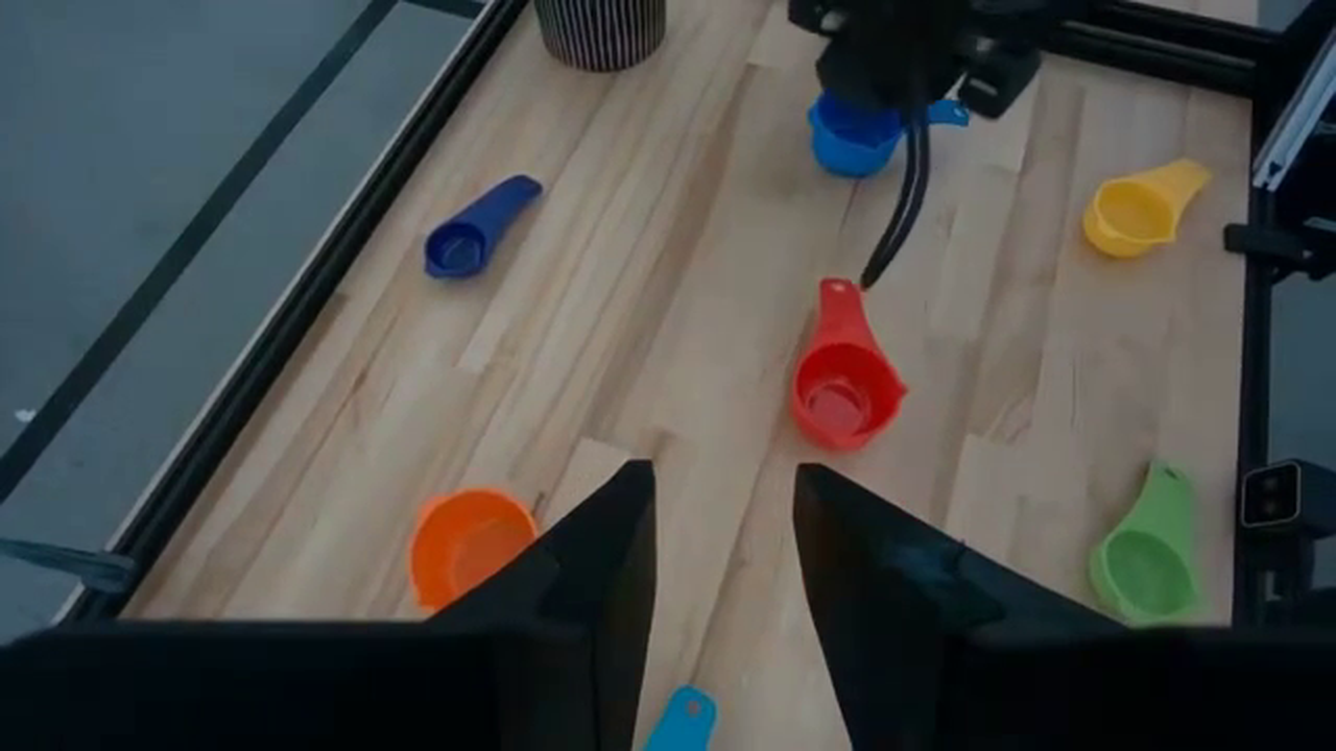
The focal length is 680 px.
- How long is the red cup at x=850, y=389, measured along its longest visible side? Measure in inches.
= 4
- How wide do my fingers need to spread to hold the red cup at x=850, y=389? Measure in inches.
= 3
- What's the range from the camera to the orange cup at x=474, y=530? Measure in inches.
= 18
